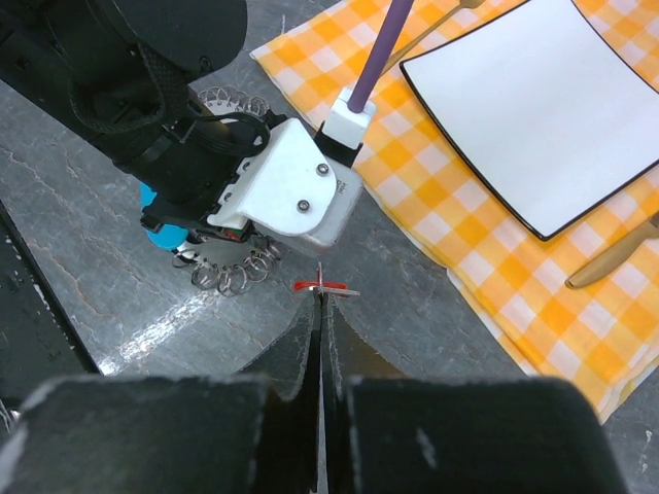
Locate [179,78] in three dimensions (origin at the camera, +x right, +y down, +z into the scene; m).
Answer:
(-0.053, -0.061, 0.144)

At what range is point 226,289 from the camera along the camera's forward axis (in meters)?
0.341

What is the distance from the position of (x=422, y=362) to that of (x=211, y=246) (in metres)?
0.204

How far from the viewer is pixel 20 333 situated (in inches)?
12.71

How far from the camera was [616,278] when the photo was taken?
0.354 m

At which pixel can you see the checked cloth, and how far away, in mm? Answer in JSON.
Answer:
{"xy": [453, 206], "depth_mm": 363}

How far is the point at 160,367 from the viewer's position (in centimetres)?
32.1

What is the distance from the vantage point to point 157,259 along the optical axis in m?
0.347

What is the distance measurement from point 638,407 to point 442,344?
167 millimetres

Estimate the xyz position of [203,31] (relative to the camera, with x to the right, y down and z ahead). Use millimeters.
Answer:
(-42, -74, 136)

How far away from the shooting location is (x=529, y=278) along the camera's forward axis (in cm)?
34.7

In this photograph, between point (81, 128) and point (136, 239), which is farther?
point (136, 239)

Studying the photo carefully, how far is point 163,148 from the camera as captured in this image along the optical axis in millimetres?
200

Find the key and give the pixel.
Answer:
[311,285]

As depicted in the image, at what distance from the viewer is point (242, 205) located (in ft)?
0.559

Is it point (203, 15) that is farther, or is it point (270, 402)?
point (203, 15)

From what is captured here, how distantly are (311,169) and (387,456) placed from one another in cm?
15.5

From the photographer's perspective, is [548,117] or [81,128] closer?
[81,128]

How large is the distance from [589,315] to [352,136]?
289 millimetres
